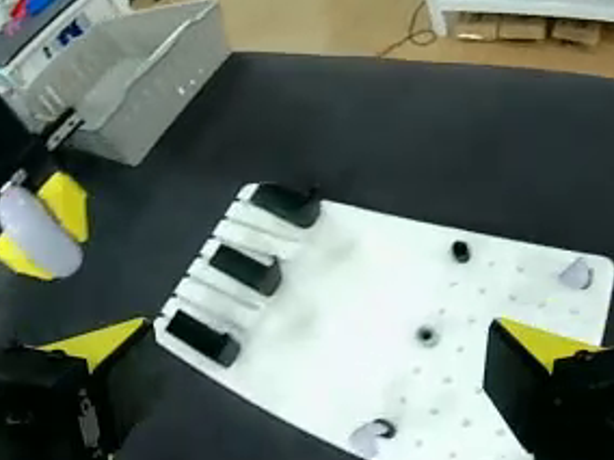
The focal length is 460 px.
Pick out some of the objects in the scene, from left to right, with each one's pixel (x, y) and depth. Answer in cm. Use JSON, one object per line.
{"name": "cardboard box", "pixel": [468, 26], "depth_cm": 171.1}
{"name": "cardboard box", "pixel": [511, 26], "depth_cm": 160.6}
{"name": "cardboard box", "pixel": [582, 33], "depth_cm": 145.1}

